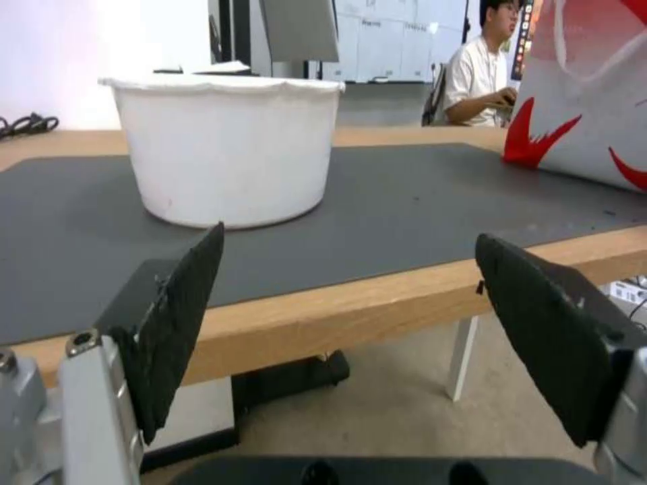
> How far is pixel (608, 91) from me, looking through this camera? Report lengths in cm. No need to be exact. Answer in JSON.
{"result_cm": 42}
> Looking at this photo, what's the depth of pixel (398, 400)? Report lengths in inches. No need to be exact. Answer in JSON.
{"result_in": 49}
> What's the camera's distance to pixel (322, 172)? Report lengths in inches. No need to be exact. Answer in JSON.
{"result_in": 13}
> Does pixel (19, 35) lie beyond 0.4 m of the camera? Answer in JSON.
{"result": true}
